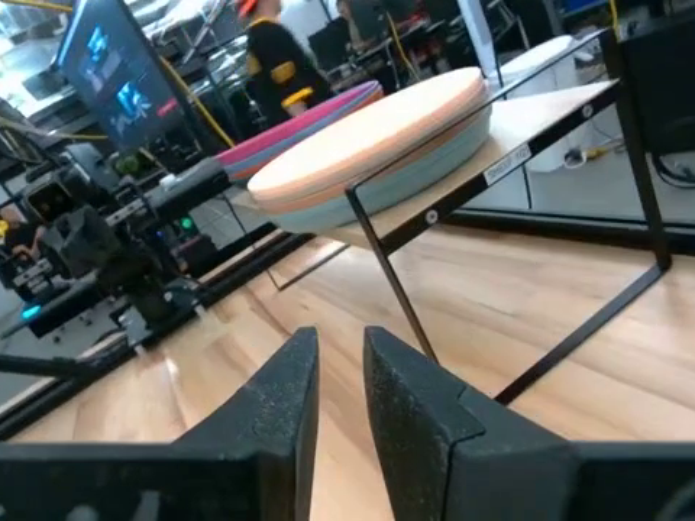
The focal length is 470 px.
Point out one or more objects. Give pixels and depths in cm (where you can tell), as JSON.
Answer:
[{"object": "cream plate", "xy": [380, 129], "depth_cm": 28.8}, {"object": "person", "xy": [274, 42]}]

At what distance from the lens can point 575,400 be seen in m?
0.292

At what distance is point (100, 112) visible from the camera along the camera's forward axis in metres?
1.337

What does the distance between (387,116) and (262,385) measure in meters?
0.275

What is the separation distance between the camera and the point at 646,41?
1.858 meters

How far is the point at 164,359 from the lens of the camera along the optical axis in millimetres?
618

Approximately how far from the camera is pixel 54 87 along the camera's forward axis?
390.4 centimetres

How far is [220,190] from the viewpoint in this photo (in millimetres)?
1185

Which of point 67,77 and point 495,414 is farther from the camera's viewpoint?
point 67,77

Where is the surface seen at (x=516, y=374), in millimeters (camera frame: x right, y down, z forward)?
(114, 78, 332)

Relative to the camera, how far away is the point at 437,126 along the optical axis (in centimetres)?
26.8

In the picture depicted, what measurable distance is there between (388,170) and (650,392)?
0.191 meters

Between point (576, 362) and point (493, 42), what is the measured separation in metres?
4.194

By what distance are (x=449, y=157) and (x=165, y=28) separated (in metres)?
4.446

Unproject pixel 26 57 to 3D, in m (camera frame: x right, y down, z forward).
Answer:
(-2.725, -1.735, 3.715)

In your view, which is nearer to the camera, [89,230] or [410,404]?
[410,404]

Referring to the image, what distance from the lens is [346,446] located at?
33.7 centimetres

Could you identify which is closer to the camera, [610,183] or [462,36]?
[610,183]
